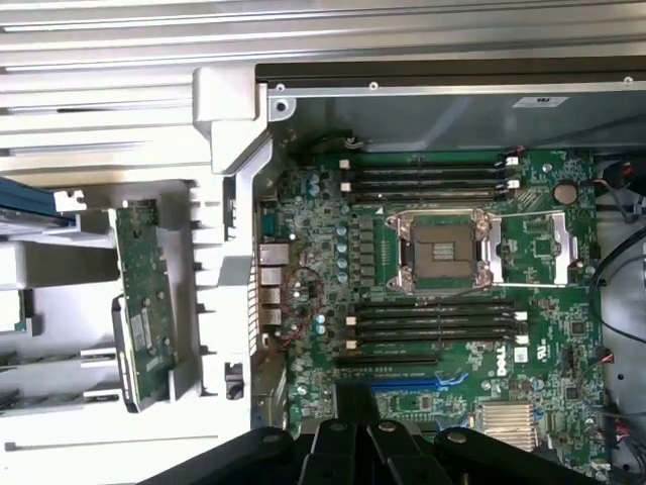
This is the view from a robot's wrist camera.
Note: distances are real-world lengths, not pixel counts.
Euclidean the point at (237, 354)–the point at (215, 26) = 33 centimeters
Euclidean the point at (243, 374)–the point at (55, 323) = 26 centimeters
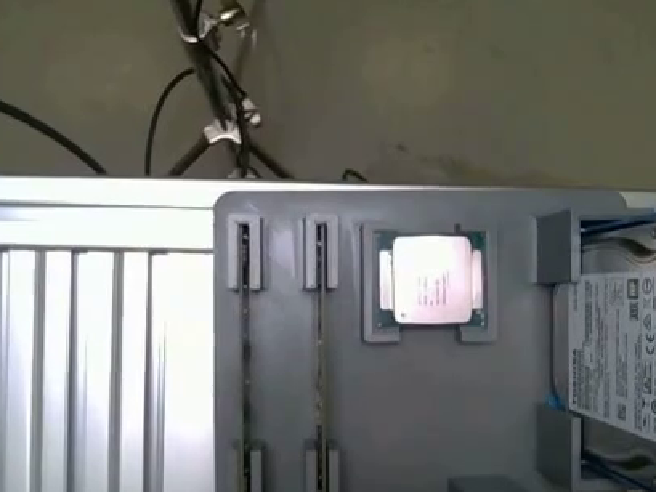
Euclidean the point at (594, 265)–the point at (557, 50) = 107 centimeters
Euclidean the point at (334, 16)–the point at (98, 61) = 44 centimeters
